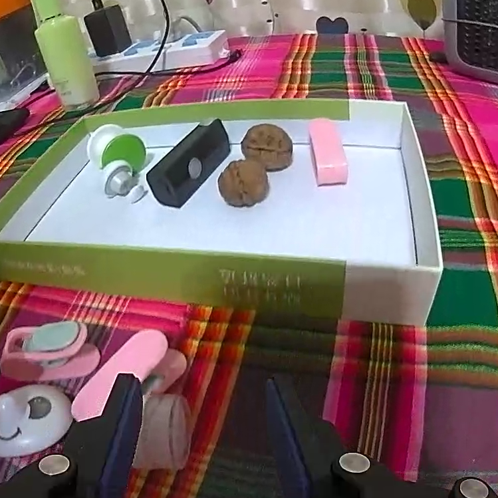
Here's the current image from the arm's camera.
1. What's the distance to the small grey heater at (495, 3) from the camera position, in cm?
23.5 cm from the camera.
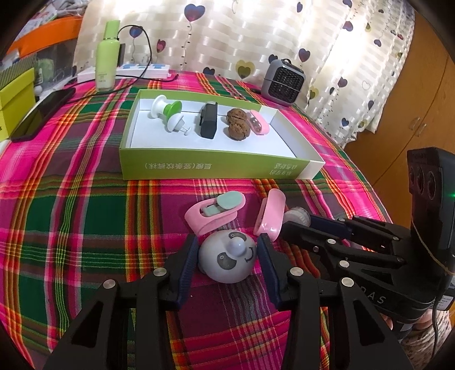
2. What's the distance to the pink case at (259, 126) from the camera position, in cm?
25.4 cm from the camera.
